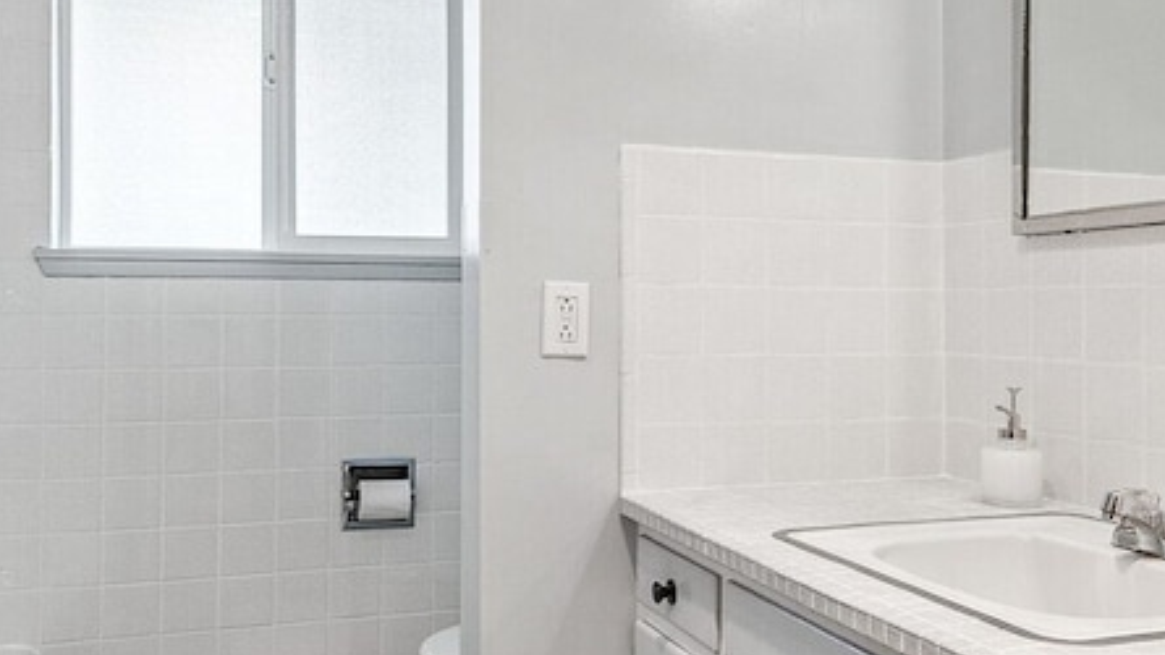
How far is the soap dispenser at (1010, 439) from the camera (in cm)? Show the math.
Endpoints: (1011, 386), (1010, 508)
Real size ≈ 18.5 cm
Size in the image = √((1011 - 1010)² + (508 - 386)²) = 122 px
Focal length ≈ 1190 px
Depth = focal length × real size / size in the image = 1190 × 18.5 / 122 = 180.5 cm
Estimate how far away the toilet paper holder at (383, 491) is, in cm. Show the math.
Endpoints: (341, 495), (416, 495)
Real size ≈ 17.7 cm
Size in the image = 416 - 341 = 75 px
Depth = focal length × real size / size in the image = 1190 × 17.7 / 75 = 280.8 cm
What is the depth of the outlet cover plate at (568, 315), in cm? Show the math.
Endpoints: (565, 281), (564, 360)
Real size ≈ 12.6 cm
Size in the image = √((565 - 564)² + (360 - 281)²) = 79 px
Depth = focal length × real size / size in the image = 1190 × 12.6 / 79 = 189.8 cm
